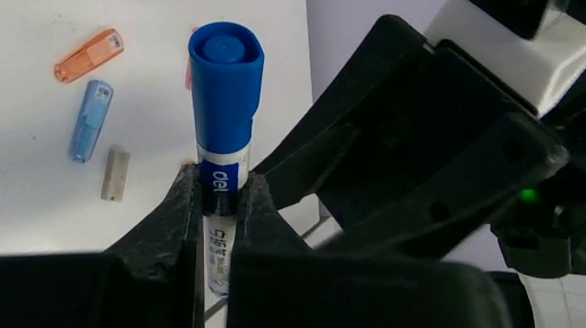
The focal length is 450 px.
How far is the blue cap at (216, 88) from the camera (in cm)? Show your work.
True span ≈ 1.5 cm
Edges: (191, 90), (260, 85)
Apparent span = sqrt((260 - 191)^2 + (90 - 85)^2) = 69 px
Depth = focal length * true span / apparent span = 450 * 1.5 / 69 = 9.8 cm
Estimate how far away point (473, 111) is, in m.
0.167
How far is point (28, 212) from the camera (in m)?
0.396
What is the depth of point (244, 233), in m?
0.090
